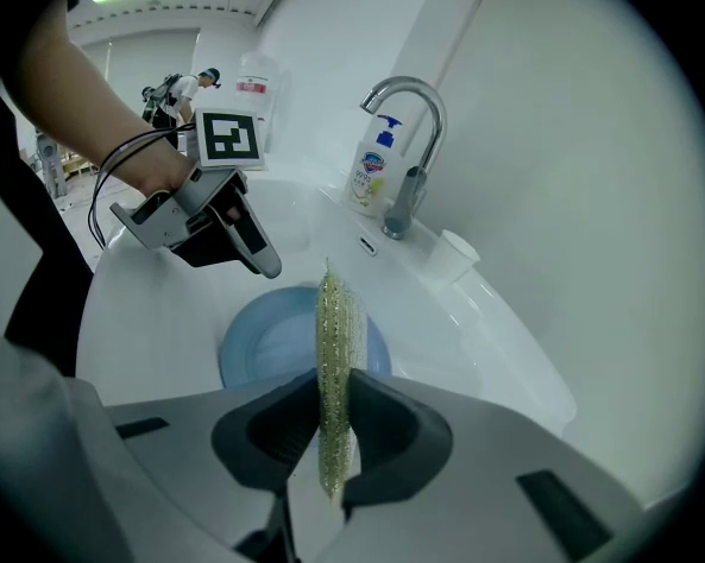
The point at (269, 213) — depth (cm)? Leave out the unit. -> 43.9
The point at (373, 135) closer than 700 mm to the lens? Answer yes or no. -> Yes
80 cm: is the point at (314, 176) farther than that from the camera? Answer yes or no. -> No
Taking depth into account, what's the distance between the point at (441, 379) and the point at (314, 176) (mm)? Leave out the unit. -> 576
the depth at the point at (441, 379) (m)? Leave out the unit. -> 0.248
